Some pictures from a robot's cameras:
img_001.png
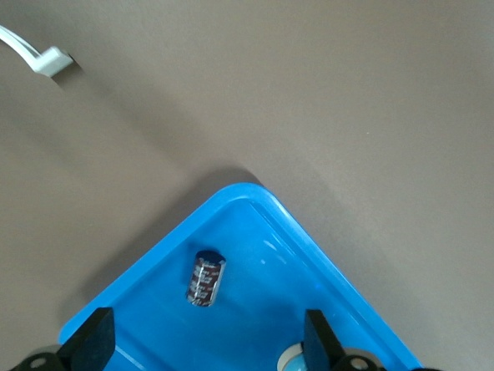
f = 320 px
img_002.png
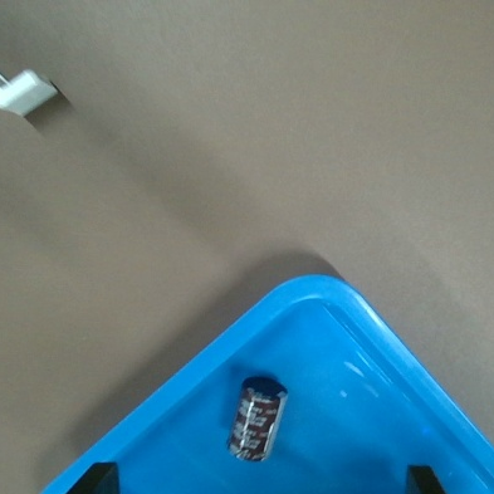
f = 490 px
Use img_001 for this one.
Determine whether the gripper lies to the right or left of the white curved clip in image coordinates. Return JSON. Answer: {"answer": "right"}
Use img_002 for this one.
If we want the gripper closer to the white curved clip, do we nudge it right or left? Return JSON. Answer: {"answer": "left"}
